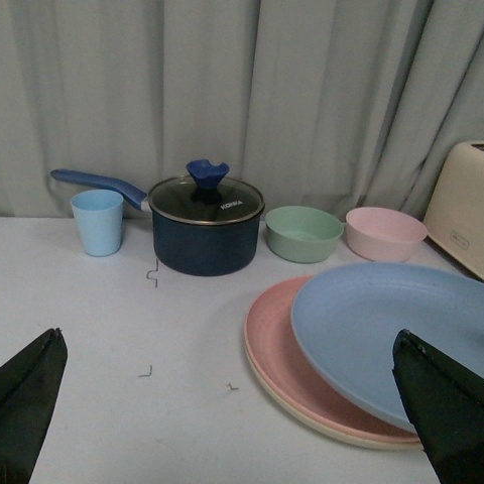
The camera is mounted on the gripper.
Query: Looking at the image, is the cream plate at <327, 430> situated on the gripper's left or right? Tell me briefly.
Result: Right, I think.
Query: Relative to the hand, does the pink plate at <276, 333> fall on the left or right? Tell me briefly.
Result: The pink plate at <276, 333>? right.
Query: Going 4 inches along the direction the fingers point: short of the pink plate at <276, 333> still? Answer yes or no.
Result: yes
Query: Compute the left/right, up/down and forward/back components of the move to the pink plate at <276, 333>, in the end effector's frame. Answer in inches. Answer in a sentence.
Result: It's 3.7 inches right, 9.4 inches down and 10.5 inches forward in the gripper's frame.
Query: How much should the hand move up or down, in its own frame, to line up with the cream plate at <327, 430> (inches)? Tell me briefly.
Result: Target offset 9.4 inches down.
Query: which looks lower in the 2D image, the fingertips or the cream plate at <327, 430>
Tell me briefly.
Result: In the 2D image, the cream plate at <327, 430> appears lower than the fingertips.
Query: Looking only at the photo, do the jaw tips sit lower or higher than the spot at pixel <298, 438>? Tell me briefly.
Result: The jaw tips are higher in the photo.
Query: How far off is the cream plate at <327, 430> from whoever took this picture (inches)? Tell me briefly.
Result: Close to 13.6 inches.
